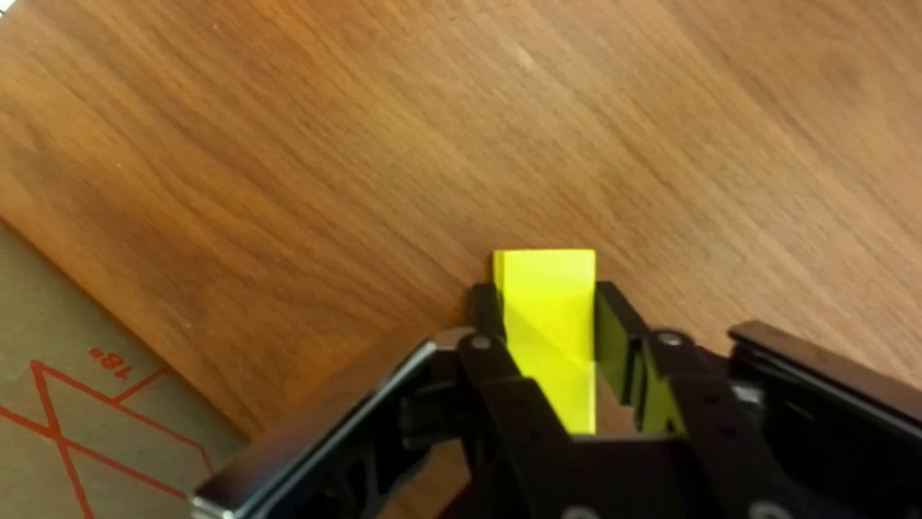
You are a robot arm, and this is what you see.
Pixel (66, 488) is 1.2 in above the table.
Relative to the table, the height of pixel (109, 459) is 0.7 in.
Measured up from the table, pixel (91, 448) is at 0.7 in.
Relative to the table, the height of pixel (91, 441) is 0.7 in.
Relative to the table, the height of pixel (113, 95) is 0.0 in.
